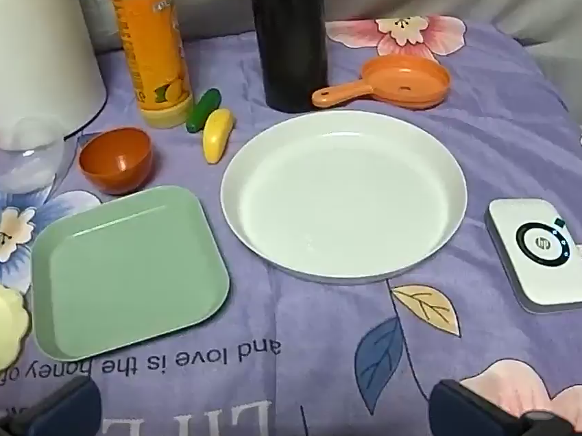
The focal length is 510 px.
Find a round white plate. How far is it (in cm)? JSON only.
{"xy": [344, 195], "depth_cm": 39.6}
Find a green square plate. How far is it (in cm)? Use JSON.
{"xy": [129, 271], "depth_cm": 36.6}
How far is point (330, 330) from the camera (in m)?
0.318
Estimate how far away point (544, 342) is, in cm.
29.0
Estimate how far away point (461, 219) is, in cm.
34.7
